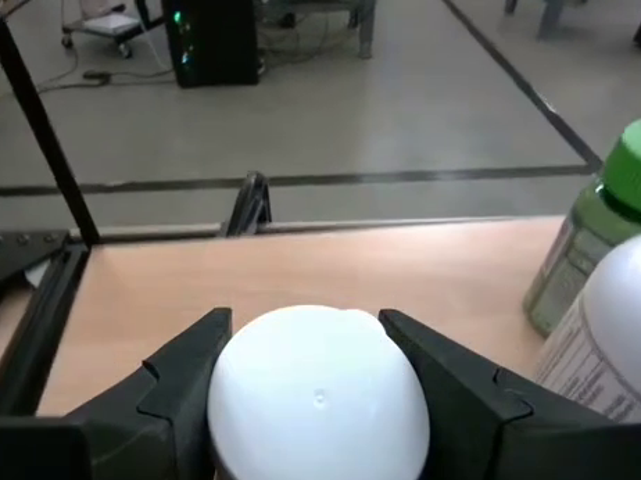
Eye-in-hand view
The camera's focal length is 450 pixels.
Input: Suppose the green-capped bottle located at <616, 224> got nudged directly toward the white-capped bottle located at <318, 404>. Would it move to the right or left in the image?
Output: left
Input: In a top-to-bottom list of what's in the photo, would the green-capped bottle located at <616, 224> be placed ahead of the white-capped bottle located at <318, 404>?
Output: yes
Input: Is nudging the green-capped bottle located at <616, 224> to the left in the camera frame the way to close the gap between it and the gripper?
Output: yes
